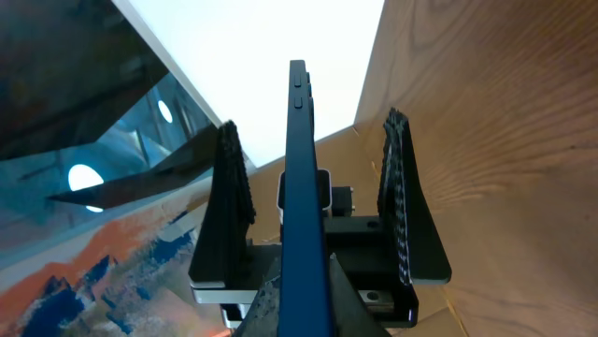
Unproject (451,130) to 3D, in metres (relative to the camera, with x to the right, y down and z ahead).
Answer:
(0.248, -0.058, 0.481)

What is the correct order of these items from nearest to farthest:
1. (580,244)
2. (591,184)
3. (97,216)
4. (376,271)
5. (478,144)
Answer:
(376,271)
(591,184)
(580,244)
(478,144)
(97,216)

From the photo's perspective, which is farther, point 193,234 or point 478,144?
point 193,234

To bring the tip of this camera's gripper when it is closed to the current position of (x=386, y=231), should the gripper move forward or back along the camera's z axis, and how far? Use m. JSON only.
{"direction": "forward", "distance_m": 0.080}

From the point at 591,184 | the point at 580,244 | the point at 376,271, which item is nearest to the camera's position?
the point at 376,271

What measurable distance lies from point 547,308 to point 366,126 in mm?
566

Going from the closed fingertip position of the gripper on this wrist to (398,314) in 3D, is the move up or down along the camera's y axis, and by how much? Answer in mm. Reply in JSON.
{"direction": "down", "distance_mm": 36}

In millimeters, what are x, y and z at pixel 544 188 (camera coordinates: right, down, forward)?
(293, 25, 354)

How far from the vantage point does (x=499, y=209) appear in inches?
17.87

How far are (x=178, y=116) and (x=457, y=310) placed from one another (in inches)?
34.31

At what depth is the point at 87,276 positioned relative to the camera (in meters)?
0.888

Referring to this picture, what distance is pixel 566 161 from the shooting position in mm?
312

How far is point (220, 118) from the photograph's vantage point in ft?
2.069

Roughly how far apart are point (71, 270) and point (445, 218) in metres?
1.039

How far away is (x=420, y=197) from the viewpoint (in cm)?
13.1

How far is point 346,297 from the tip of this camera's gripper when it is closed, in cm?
2.7

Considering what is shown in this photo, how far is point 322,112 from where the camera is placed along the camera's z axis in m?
0.811

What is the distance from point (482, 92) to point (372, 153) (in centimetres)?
54.7

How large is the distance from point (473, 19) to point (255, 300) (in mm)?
401

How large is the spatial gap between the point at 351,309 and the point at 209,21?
42.0 centimetres

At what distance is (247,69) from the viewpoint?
1.706 feet

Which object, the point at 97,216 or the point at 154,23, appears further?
the point at 97,216

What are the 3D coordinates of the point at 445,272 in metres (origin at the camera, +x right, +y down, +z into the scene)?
(0.063, 0.045, 0.128)

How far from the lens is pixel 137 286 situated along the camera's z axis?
34.42 inches

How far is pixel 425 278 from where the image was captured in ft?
0.419

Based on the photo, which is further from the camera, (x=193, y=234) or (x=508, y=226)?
(x=193, y=234)

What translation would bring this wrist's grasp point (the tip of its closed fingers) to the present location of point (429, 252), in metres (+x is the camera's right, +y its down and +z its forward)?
(0.057, 0.001, 0.034)
